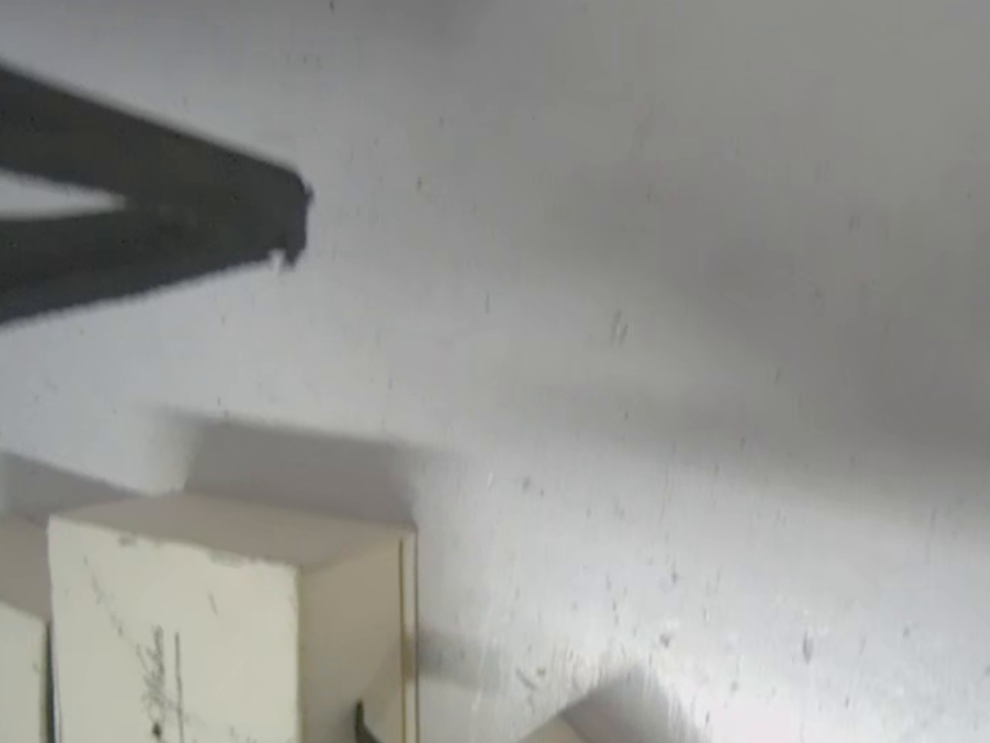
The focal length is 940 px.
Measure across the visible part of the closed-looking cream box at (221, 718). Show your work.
Physical size ≈ 8.0 cm
Edge pixels: (62, 721), (414, 716)
Apparent size = √((414 − 62)² + (721 − 716)²) = 352 px
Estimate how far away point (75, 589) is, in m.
0.207
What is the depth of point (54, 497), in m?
0.255
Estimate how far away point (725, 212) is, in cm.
17.1
